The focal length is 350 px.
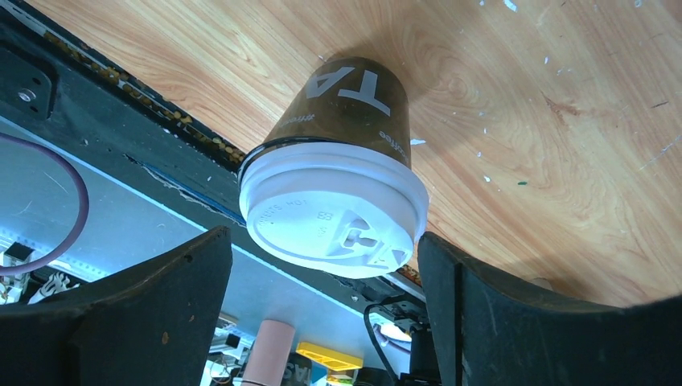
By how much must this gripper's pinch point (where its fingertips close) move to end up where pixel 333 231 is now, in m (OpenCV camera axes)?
(0.004, 0.001, 0.010)

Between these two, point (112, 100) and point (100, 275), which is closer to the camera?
point (112, 100)

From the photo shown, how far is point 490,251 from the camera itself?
32.8 cm

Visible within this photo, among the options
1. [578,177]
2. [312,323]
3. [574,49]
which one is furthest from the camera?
[312,323]

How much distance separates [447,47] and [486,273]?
5.64 inches

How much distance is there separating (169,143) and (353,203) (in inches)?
9.21

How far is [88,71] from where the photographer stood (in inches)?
10.56

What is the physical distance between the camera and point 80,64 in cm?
26.6

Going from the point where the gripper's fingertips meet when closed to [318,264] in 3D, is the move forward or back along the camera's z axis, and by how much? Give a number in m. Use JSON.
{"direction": "forward", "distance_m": 0.037}

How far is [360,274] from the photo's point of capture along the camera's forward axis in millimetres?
185

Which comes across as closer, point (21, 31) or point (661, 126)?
point (661, 126)

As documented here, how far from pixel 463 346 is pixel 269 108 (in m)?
0.206

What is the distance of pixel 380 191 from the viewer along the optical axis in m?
0.137

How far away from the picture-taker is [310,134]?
141mm

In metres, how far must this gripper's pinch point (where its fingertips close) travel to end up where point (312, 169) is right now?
0.031

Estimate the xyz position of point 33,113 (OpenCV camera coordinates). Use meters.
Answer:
(-0.266, -0.068, 0.299)

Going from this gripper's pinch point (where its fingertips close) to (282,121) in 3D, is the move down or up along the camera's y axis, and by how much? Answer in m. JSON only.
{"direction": "up", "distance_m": 0.051}

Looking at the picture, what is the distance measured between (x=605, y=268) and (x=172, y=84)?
39.9 centimetres

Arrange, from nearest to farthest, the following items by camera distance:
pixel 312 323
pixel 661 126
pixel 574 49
1. pixel 574 49
2. pixel 661 126
3. pixel 312 323

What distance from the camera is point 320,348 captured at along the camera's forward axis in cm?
69.8

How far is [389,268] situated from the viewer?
0.172 metres

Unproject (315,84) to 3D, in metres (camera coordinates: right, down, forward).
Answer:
(-0.011, -0.056, 0.181)

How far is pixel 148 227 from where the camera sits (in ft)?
1.437

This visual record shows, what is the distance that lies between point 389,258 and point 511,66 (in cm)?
12.7

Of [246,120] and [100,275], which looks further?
[100,275]

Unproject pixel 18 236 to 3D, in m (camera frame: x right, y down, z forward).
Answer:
(-0.524, 0.074, 0.561)

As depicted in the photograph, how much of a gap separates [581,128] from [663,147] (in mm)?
51
